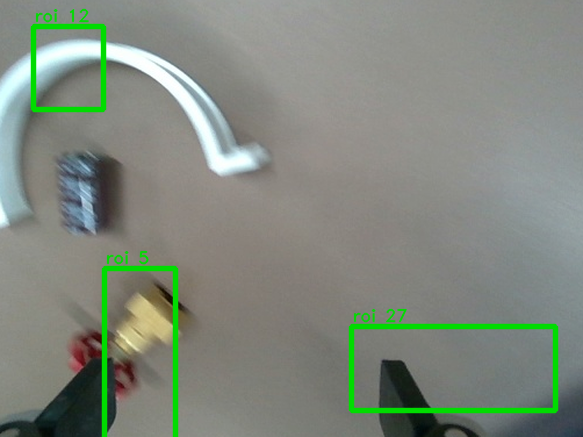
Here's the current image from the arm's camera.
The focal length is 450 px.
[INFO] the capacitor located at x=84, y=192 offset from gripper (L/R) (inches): left: 4.1
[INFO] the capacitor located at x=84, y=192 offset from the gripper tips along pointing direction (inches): 4.4
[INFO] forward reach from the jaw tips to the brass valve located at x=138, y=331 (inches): 5.1
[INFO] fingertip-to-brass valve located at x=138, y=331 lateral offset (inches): left: 3.1
